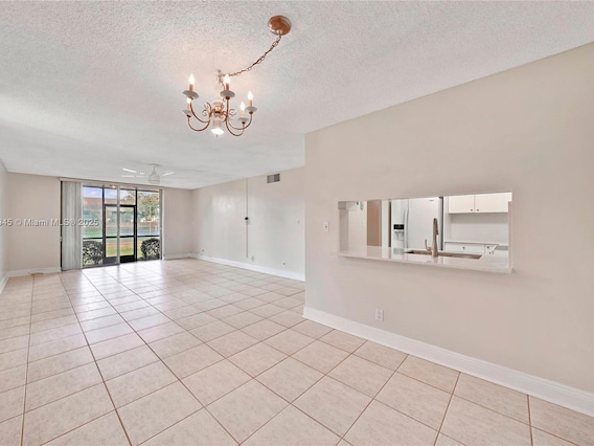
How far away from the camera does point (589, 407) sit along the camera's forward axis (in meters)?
1.69

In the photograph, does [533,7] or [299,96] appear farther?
[299,96]

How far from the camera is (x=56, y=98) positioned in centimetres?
244

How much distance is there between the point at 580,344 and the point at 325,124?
2967 mm

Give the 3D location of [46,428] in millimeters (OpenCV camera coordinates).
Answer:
(-1618, 1328, 1618)

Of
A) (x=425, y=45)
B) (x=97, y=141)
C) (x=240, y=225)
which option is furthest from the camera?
(x=240, y=225)

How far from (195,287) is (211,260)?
3.32 meters

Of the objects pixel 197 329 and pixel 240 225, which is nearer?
pixel 197 329

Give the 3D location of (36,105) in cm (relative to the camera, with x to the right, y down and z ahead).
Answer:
(-267, -121, 257)

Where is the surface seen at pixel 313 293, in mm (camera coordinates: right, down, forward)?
(221, 951, 3340)

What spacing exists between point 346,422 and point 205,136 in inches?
142

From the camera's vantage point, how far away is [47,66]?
192cm

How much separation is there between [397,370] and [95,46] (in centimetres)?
345

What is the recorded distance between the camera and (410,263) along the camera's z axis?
2.43m

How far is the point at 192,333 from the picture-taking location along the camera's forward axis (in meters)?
2.97

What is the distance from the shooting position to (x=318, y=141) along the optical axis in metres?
3.25

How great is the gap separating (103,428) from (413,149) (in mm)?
3275

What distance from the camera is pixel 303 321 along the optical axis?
3.30m

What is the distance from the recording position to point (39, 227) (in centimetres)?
650

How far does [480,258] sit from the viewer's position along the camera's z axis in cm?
275

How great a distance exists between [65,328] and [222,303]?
1.92 meters

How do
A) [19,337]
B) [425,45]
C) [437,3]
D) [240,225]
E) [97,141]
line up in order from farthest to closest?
1. [240,225]
2. [97,141]
3. [19,337]
4. [425,45]
5. [437,3]

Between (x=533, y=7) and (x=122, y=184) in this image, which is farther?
(x=122, y=184)
